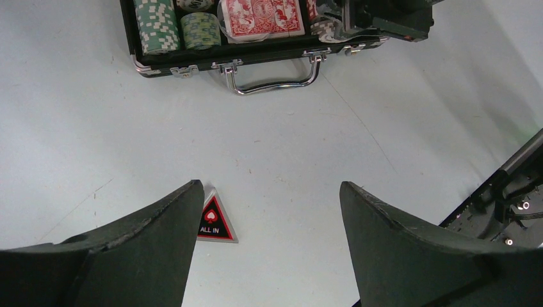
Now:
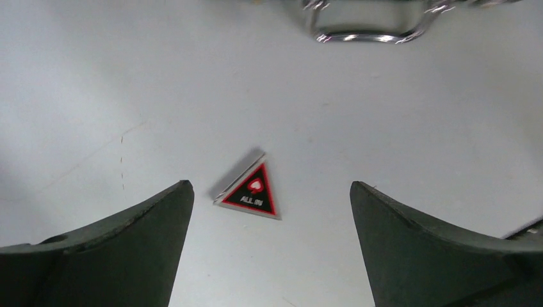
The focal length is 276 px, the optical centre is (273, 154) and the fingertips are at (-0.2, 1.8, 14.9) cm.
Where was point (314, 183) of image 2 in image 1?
[261, 206]
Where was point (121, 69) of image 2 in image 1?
[90, 141]
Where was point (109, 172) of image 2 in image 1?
[85, 225]
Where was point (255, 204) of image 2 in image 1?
[214, 232]
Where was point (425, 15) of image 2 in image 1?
[312, 66]
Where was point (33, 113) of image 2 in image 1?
[19, 186]
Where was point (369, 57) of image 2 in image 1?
[282, 101]
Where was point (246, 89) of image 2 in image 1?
[191, 139]
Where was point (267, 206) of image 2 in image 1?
[224, 232]
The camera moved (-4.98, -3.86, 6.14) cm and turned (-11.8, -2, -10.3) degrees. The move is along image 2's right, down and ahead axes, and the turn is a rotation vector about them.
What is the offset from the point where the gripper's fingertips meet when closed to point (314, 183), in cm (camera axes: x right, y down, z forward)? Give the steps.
In image 1: (261, 206)
Lens distortion: small
Without the rotation = (261, 206) rotated by (11.8, 2, 10.3) degrees = (267, 147)
Shift in x = 267 - 314 = -47 px
Pixels from centre = 267 - 273 = -6 px
Depth = (focal length × move right - pixels from centre × move ahead) / shift = (276 × (-4.98) - (-6) × 6.14) / (-47) = (-1374.48 - (-36.84)) / (-47) = -1337.64 / (-47) = 28.5 cm
Right of the camera = (x - centre x) × depth / focal length = (314 - 273) × 28.5 / 276 = 4.2 cm
Down from the camera = (y - centre y) × depth / focal length = (183 - 154) × 28.5 / 276 = 3.0 cm
From the fingertips = (right, down, depth) - fingertips = (4.2, 3.0, 28.5) - (-0.2, 1.8, 14.9) = (4.4, 1.2, 13.6) cm
Would the fingertips close on that exact spot? no
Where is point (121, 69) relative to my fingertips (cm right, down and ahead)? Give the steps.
In image 1: (90, 141)
Lens distortion: small
Without the rotation = (90, 141) rotated by (11.8, 2, 10.3) degrees = (106, 51)
Shift in y = 51 - 69 = -18 px
Pixels from centre = 51 - 154 = -103 px
Depth = (focal length × move down - pixels from centre × move ahead) / shift = (276 × (-3.86) - (-103) × 6.14) / (-18) = (-1065.36 - (-632.42)) / (-18) = -432.94 / (-18) = 24.1 cm
Right of the camera ≈ -13.4 cm
Down from the camera ≈ -7.5 cm
From the fingertips = (right, down, depth) - fingertips = (-13.4, -7.5, 24.1) - (-0.2, 1.8, 14.9) = (-13.2, -9.3, 9.2) cm
Would the fingertips close on that exact spot? no
